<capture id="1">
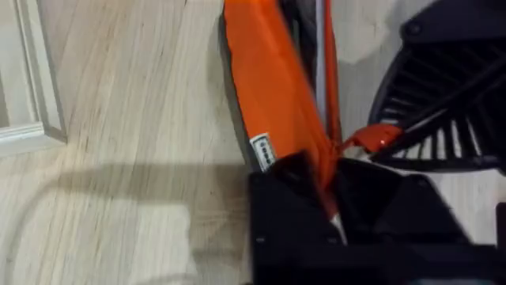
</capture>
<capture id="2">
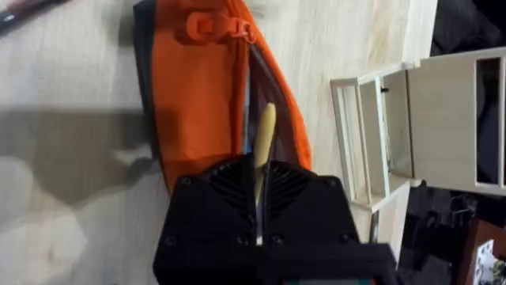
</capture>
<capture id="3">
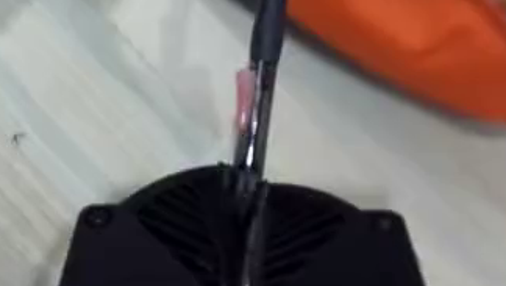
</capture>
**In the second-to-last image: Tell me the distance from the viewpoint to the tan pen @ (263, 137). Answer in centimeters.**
Approx. 17.7 cm.

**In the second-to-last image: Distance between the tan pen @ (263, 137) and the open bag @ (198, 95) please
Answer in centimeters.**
Approx. 6.5 cm.

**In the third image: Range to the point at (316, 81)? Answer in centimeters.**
Approx. 34.1 cm.

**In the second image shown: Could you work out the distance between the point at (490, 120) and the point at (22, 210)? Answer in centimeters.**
Approx. 49.3 cm.

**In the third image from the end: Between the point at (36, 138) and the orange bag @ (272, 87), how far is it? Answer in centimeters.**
Approx. 17.1 cm.

